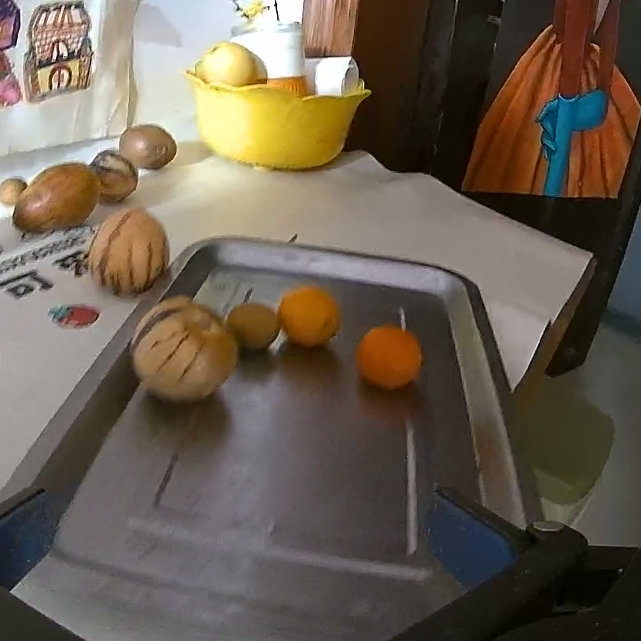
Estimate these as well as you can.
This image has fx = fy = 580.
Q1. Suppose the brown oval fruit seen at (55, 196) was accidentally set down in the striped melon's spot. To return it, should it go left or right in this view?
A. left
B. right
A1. A.

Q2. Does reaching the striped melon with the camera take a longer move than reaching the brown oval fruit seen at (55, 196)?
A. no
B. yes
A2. A.

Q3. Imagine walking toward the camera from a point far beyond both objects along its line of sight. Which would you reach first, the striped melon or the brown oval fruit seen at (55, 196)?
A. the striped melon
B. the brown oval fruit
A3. B.

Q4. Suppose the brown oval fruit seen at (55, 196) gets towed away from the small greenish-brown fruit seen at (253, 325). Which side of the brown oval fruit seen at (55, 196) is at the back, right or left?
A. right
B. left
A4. A.

